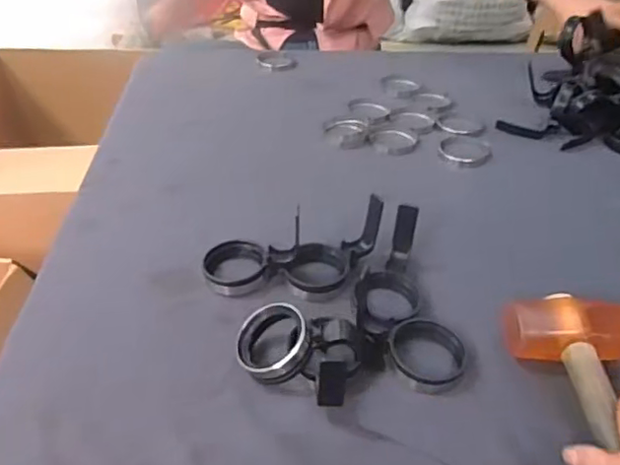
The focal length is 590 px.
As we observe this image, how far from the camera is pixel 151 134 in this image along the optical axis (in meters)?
0.860

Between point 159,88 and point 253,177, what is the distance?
0.292 meters

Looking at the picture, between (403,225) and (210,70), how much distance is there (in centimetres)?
56.0

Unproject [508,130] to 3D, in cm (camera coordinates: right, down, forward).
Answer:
(29.2, -15.2, 89.8)

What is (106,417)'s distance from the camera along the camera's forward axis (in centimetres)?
50.2

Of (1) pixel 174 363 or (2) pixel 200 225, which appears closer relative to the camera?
(1) pixel 174 363

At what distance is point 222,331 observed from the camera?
0.585 metres

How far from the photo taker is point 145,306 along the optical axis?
597 millimetres

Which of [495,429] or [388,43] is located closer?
[495,429]

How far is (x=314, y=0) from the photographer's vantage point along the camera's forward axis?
120.4 cm

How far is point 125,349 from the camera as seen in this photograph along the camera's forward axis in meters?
0.552

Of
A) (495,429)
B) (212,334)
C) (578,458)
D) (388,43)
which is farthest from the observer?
(388,43)

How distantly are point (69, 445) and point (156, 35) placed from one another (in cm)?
128.8

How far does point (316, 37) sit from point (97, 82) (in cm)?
65.1

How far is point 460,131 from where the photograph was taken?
0.899 meters

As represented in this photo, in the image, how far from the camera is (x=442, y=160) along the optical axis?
847 mm

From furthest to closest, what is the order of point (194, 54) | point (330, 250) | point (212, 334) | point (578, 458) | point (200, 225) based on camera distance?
1. point (194, 54)
2. point (200, 225)
3. point (330, 250)
4. point (212, 334)
5. point (578, 458)

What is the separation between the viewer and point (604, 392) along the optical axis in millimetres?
505

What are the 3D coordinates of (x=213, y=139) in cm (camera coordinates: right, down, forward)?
(-14.4, -13.8, 87.0)

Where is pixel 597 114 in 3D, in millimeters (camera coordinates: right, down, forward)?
(421, -173, 896)

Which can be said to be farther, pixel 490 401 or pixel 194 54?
pixel 194 54

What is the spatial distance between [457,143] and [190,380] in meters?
0.540

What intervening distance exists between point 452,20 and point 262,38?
1249 mm
